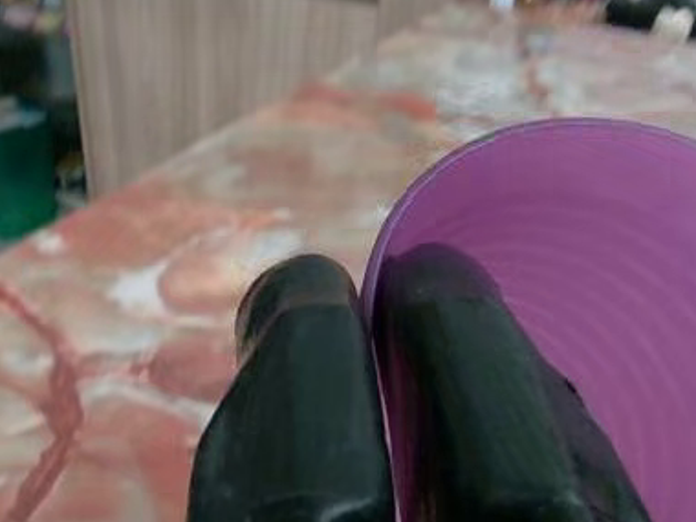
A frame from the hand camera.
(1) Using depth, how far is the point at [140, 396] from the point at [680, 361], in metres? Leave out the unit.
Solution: 0.220
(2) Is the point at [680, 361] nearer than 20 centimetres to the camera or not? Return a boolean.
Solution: true
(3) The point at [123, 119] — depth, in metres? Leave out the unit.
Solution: 1.231
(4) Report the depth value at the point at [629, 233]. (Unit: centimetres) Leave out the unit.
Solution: 12.8
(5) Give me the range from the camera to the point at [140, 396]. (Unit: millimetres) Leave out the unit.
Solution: 295
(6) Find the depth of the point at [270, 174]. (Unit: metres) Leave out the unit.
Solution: 0.476
